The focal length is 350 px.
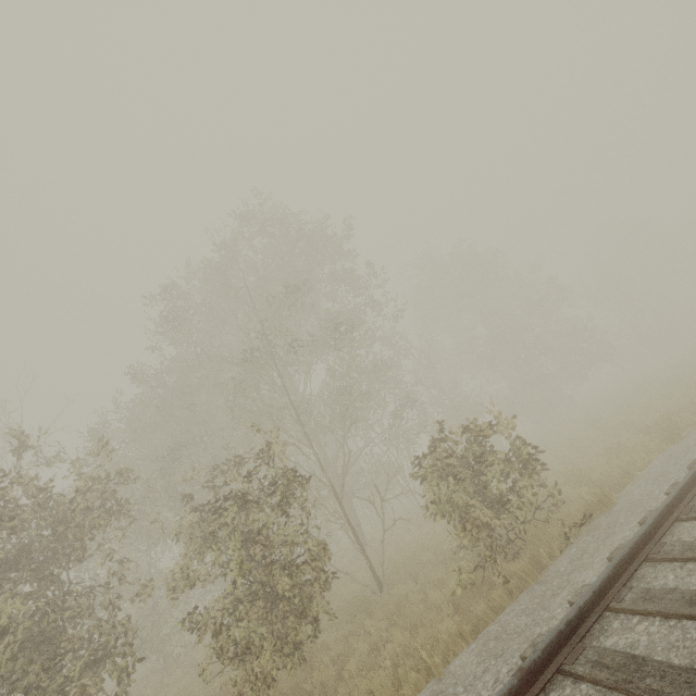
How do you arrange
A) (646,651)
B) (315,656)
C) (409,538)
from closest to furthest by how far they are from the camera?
(646,651) < (315,656) < (409,538)

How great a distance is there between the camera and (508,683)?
10.7 ft

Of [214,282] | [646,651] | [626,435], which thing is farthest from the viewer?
[214,282]

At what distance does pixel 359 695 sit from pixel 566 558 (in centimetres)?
386

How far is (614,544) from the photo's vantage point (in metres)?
5.13

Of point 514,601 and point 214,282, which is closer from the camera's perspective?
point 514,601

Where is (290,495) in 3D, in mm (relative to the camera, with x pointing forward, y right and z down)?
(6617, -1086, 2802)

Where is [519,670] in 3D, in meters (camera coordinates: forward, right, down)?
(3.35, 1.65, 3.10)

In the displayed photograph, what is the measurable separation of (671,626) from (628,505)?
13.1 feet

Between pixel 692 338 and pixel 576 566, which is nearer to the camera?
pixel 576 566

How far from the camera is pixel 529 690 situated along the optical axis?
10.7ft

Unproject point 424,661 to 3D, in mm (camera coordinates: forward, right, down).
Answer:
(5758, 1269, 5191)

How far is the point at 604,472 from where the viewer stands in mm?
9148

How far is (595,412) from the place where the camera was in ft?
65.1

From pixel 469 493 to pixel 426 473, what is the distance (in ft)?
3.39

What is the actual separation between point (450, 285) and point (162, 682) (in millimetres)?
31287

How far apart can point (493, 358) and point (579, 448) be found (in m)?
14.0

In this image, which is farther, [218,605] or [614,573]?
[218,605]

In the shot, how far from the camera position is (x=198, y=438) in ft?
54.0

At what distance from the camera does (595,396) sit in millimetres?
27484

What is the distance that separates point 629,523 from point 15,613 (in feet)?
34.0

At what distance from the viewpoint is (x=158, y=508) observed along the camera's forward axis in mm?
16000

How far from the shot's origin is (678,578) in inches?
150
